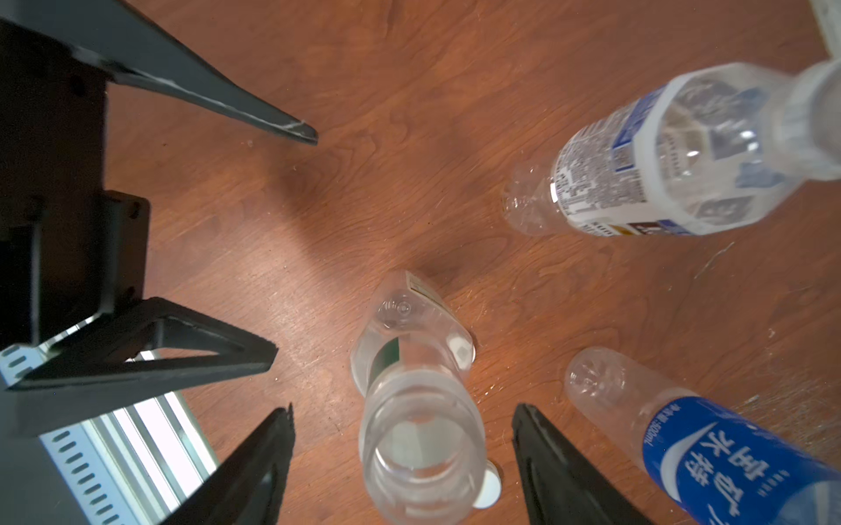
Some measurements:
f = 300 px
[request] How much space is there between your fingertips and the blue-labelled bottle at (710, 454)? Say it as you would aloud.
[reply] nineteen centimetres
